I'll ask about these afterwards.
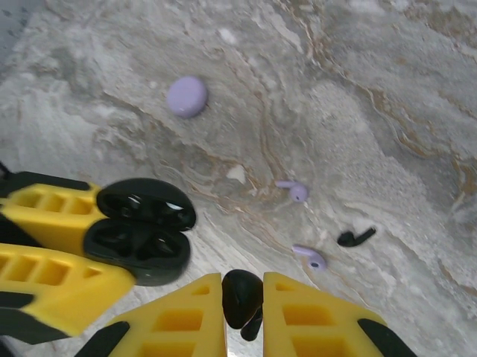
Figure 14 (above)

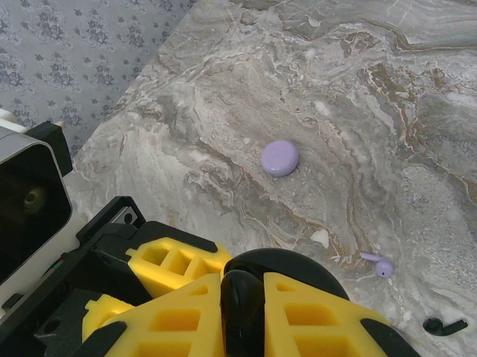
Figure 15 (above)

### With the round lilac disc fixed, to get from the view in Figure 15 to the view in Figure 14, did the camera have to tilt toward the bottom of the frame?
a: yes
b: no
a

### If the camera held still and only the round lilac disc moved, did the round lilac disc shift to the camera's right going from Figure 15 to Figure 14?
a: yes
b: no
b

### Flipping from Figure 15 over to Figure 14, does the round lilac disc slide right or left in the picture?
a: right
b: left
b

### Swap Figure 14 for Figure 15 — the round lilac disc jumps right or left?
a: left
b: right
b

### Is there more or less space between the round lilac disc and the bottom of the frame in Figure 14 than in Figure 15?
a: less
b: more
b

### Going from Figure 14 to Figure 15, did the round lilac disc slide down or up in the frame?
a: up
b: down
b

